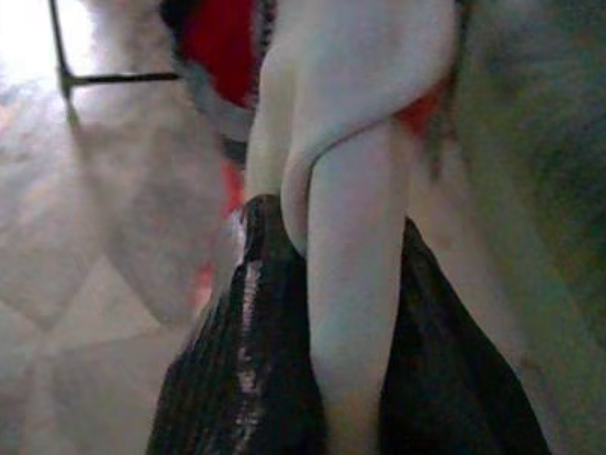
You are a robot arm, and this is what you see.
Give me the depth of pixel (402,94).
a) 10 inches
b) 4 inches
c) 3 inches
d) 6 inches
c)
how far between pixel (178,210) and pixel (73,237)
a) 3 inches
b) 14 inches
c) 6 inches
d) 30 inches
c)
How much more distant from the viewpoint is pixel (161,225) than pixel (334,125)?
a) 16 inches
b) 33 inches
b)
Relative to the camera, is pixel (178,210) nearer than pixel (477,346)?
a) No
b) Yes
a)
How far is pixel (73,237) from me, looking through this camera?
a) 35 inches
b) 77 inches
c) 52 inches
a)
